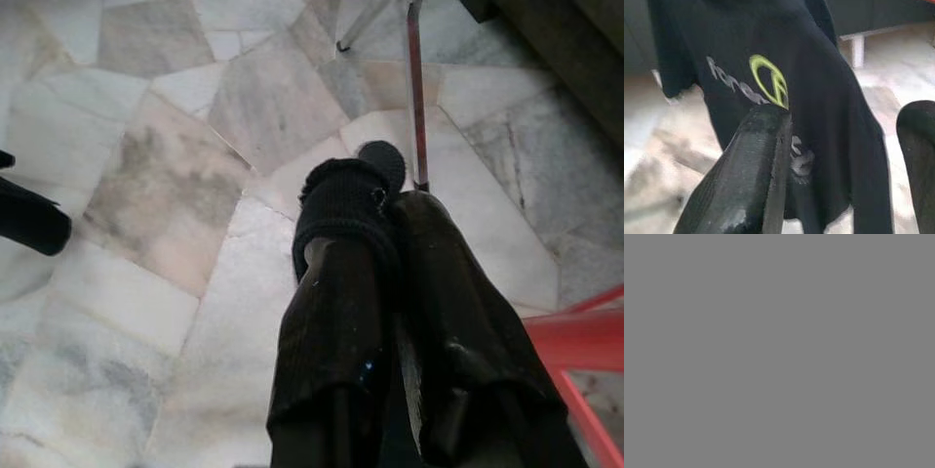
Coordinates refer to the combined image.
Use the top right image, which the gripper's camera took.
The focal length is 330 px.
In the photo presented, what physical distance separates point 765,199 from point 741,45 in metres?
0.30

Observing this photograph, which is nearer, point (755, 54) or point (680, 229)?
point (680, 229)

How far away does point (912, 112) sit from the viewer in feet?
0.30

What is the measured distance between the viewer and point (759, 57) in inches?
13.43

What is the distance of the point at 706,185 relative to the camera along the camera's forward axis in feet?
0.22

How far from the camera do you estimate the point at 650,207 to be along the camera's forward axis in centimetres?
99.6

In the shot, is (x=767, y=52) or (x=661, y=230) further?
(x=661, y=230)

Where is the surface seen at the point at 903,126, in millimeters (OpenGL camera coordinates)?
(37, -3, -96)

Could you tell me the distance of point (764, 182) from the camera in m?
0.06

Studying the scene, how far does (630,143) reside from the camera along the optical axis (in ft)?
3.80

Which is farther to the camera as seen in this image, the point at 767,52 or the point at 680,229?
the point at 767,52

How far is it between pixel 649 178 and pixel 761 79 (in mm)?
818

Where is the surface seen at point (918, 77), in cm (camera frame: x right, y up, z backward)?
(55.0, 15.5, -126.1)

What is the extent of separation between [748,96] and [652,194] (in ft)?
2.43

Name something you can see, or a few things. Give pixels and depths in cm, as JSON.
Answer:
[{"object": "yellow-green logo", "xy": [767, 78], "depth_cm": 35.2}]

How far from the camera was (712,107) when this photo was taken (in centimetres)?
52.3

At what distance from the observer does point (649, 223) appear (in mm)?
965
